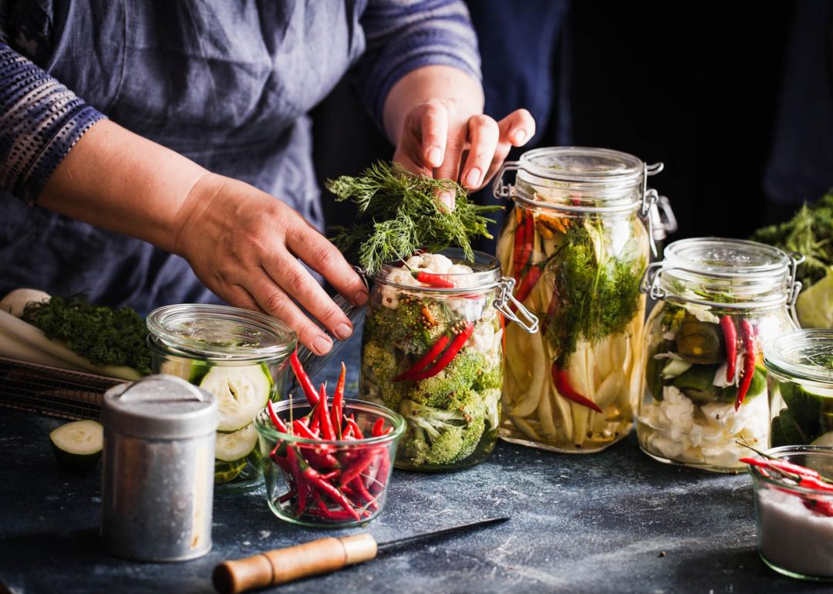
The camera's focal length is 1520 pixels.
* **the glass jar lid seen at (x=579, y=180) or the metal salt shaker in front:** The metal salt shaker.
* **the fresh dill bunch seen at (x=405, y=215) observed depth:** 1055 millimetres.
* **the jar filled with broccoli seen at (x=438, y=355) observed depth:** 1017 millimetres.
* **the bowl of red chili peppers seen at (x=326, y=456) observed depth:** 945 millimetres.
* **the jar filled with pale vegetable strips seen at (x=575, y=294) depth estimate:** 1073 millimetres.
* **depth to pixel (x=555, y=281):** 1077 millimetres.
* **depth at pixel (x=343, y=32):** 1341 millimetres.
